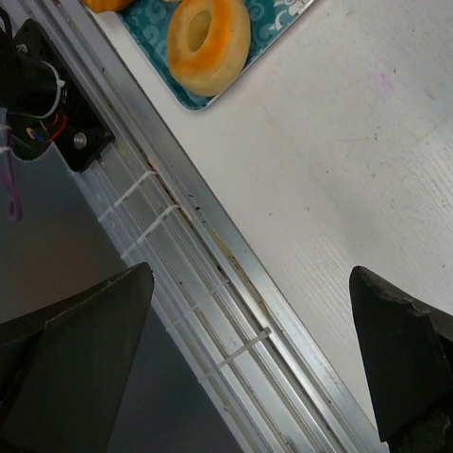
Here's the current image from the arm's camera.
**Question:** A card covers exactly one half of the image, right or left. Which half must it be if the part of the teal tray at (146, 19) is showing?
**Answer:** Right

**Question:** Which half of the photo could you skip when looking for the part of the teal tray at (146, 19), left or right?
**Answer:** Right

